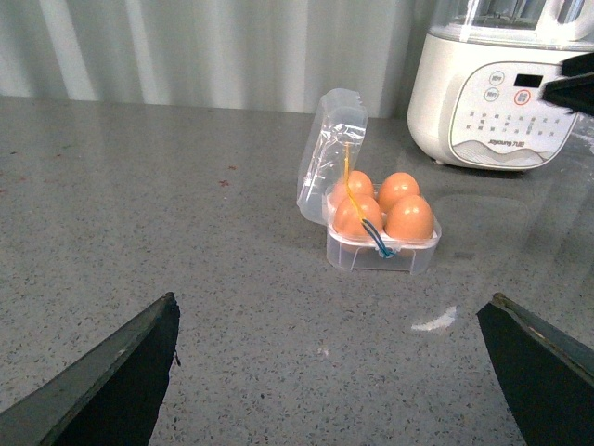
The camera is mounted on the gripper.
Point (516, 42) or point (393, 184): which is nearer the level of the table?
Point (393, 184).
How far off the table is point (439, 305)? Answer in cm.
Approx. 0.0 cm.
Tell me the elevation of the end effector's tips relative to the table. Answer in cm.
Approx. 13.6 cm.
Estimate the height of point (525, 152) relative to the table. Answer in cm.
Approx. 4.4 cm.
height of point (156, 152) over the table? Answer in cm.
Approx. 0.0 cm.
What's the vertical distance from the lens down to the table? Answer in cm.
Approx. 20.9 cm.
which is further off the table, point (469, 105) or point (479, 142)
Point (469, 105).
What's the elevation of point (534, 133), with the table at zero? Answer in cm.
Approx. 7.0 cm.
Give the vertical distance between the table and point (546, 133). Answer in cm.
Approx. 7.1 cm.
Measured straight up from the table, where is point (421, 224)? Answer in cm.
Approx. 4.8 cm.
